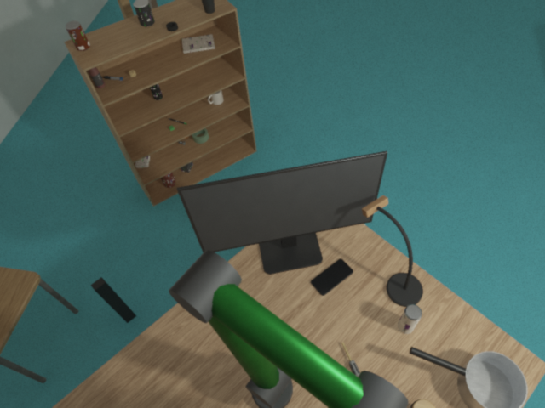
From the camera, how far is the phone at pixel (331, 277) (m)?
1.5 meters.
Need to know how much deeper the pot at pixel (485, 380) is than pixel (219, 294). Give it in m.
0.5 meters.
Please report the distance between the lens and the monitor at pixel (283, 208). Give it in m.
1.4 meters.
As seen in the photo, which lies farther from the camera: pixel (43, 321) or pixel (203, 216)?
Pixel (43, 321).
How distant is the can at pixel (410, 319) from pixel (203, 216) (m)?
0.7 meters.
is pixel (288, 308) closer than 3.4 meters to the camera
Yes.
